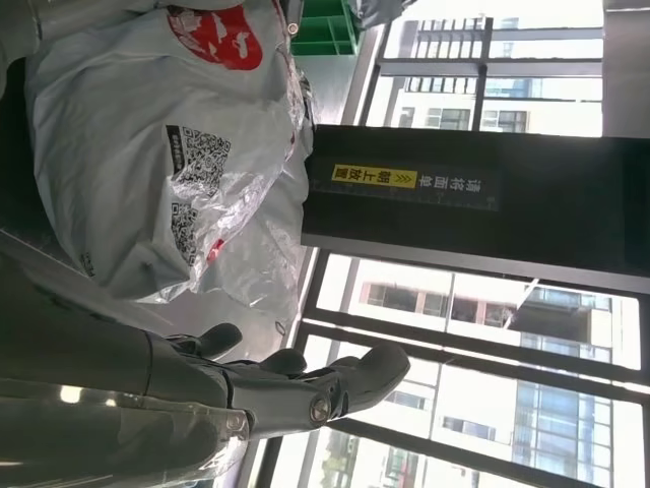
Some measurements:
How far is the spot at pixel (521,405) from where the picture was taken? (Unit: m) 2.724 meters
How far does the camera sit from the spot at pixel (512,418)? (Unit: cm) 270.1 centimeters
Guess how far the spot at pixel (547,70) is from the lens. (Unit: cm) 341.1 centimeters
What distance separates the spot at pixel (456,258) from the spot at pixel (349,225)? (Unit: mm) 112 millimeters
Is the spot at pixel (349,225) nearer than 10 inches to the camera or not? no
